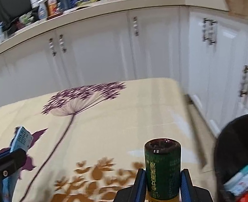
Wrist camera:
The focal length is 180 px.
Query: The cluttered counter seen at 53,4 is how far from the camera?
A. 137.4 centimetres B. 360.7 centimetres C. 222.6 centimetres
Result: A.
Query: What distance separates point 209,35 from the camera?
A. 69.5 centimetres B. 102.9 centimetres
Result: A.
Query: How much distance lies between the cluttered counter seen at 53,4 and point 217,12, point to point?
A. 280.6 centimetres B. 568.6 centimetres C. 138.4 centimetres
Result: C.
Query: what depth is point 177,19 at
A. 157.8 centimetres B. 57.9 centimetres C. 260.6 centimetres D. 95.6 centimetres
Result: D.
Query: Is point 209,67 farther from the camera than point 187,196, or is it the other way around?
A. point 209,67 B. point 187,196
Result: A.
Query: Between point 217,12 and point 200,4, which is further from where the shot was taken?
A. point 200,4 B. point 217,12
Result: A.
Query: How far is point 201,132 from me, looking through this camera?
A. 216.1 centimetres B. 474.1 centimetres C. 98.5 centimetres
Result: C.
